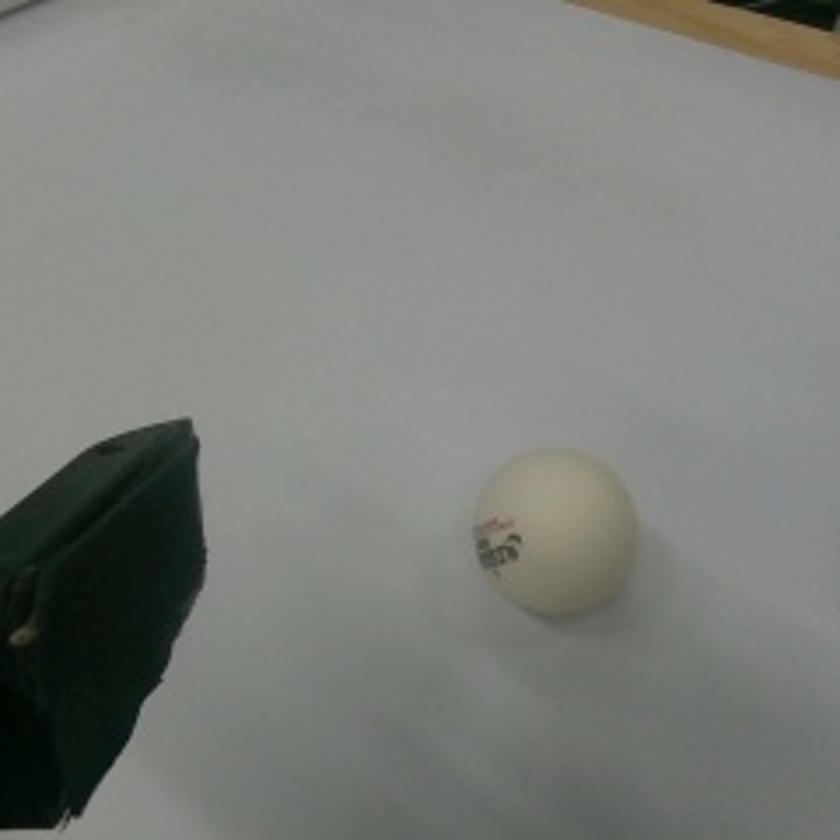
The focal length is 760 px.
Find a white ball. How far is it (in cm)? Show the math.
Location: (554, 516)
Opposite edges: (474, 532), (635, 532)
Apparent span = 635 - 474 = 161 px
True span ≈ 3.7 cm
Distance from the camera = focal length · true span / apparent span = 760 · 3.7 / 161 = 17.5 cm
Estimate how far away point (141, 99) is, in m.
0.367
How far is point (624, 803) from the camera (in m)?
0.169
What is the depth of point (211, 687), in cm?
18.6
